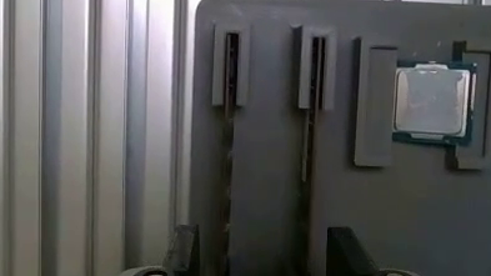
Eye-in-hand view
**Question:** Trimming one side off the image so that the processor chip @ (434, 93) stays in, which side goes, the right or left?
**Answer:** left

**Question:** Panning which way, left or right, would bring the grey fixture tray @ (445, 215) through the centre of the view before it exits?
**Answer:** right

